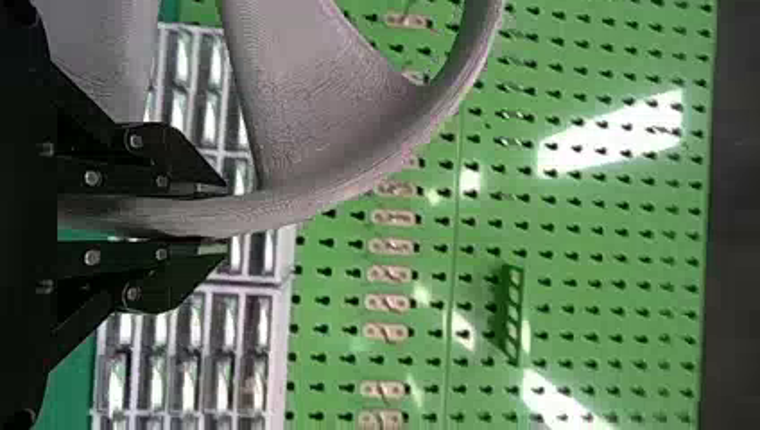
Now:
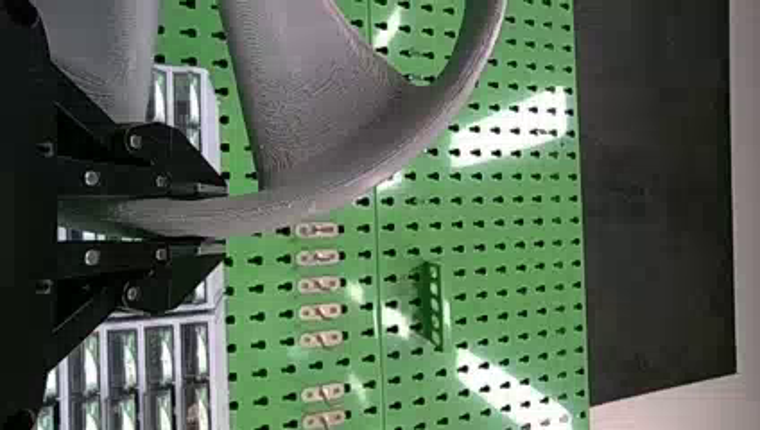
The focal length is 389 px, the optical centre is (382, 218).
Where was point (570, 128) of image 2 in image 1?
[699, 127]
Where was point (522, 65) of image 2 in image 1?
[643, 51]
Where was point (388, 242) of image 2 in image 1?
[467, 239]
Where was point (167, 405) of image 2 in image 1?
[226, 373]
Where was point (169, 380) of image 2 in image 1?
[231, 348]
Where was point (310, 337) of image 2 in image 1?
[374, 329]
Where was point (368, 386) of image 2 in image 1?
[430, 391]
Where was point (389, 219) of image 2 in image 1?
[471, 213]
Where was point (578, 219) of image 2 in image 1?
[698, 235]
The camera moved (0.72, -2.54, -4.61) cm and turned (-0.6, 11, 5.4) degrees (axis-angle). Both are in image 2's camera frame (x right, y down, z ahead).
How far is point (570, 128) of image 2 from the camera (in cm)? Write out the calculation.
Match in image 1: (699, 127)
Lens distortion: small
Corrected for the turn = (699, 127) rotated by (0.6, -11, -5.4) degrees = (583, 111)
Shift in y = 111 - 128 = -17 px
Pixels from centre = 111 - 218 = -107 px
Depth = (focal length * move down - pixels from centre * move ahead) / shift = (389 * (-2.54) - (-107) * (-4.61)) / (-17) = (-988.06 - 493.27) / (-17) = -1481.33 / (-17) = 87.1 cm
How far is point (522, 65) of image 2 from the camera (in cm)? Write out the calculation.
Match in image 1: (643, 51)
Lens distortion: small
Corrected for the turn = (643, 51) rotated by (0.6, -11, -5.4) degrees = (532, 44)
Shift in y = 44 - 65 = -21 px
Pixels from centre = 44 - 218 = -174 px
Depth = (focal length * move down - pixels from centre * move ahead) / shift = (389 * (-2.54) - (-174) * (-4.61)) / (-21) = (-988.06 - 802.14) / (-21) = -1790.2 / (-21) = 85.2 cm
